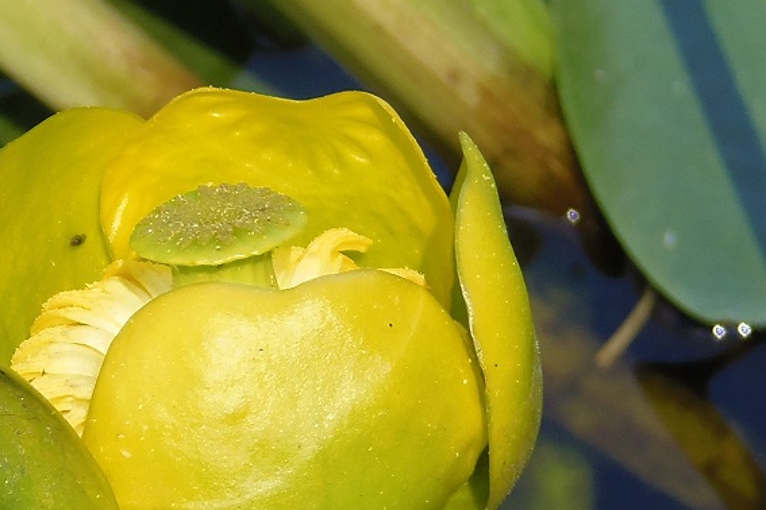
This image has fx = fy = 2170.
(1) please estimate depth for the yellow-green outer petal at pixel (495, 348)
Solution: 152 mm
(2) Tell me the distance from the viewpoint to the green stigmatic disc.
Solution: 151 mm
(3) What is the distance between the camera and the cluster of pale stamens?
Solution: 160 mm
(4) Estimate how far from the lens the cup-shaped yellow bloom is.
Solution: 145 mm
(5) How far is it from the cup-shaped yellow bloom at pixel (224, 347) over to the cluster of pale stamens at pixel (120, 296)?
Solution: 18 mm
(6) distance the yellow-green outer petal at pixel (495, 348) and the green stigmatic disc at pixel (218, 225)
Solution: 21 mm
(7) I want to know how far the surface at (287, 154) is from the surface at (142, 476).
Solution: 33 mm
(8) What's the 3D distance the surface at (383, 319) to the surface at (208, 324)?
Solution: 12 mm
